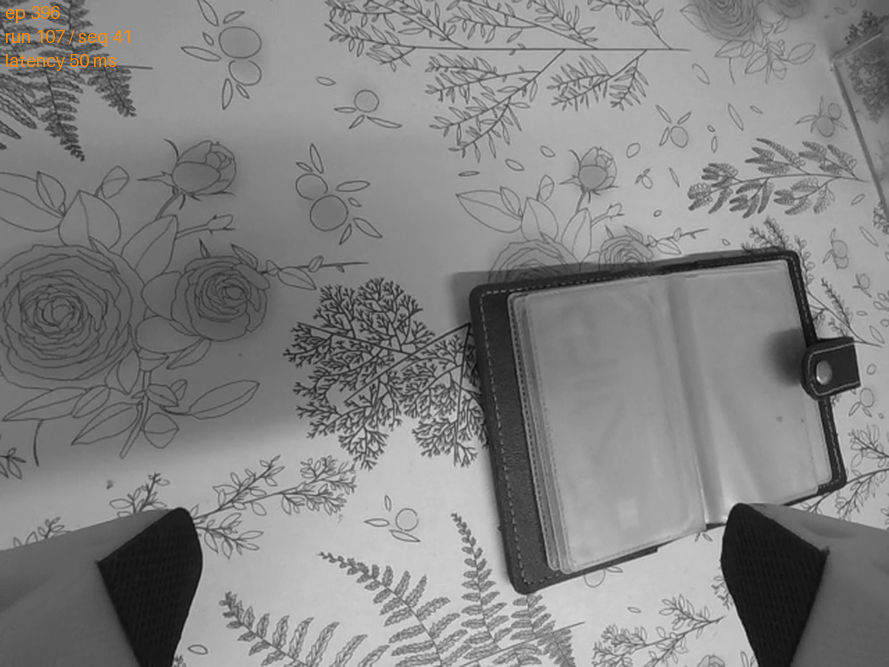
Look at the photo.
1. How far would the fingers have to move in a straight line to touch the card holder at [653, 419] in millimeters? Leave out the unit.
125
